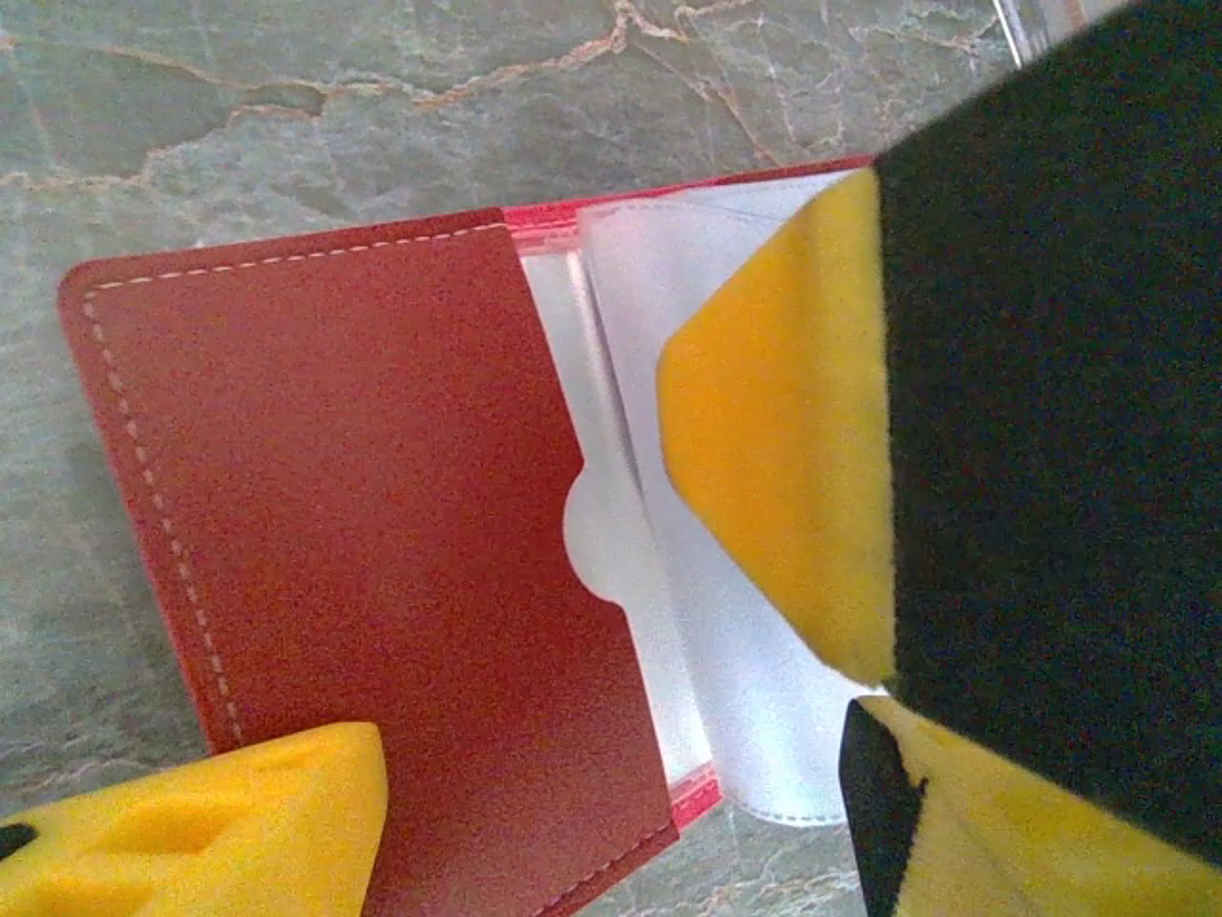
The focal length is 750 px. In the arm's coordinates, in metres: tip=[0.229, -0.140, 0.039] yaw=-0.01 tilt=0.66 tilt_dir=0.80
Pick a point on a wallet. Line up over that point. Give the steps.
Wallet: at (340, 419)
Where the gripper would land: (547, 695)
Error right in the image: about -0.028 m
Error up in the image: about 0.041 m
Image right, in the arm's axes = (cos(yaw), sin(yaw)) = (cos(-0.01), sin(-0.01)) = (1.000, -0.010)
Image up, in the arm's axes = (-sin(yaw), cos(yaw)) = (0.010, 1.000)
Move = error right * image right + error up * image up = -0.028 * (1.000, -0.010) + 0.041 * (0.010, 1.000) = (-0.028, 0.041) m
Goal = tip + move = (0.229, -0.140) + (-0.028, 0.041) = (0.201, -0.099) m
Length of the move = sqrt((-0.028)^2 + 0.041^2) = 0.050 m
Lined up already (within 0.02 m)? 0.050 >= 0.02, so no
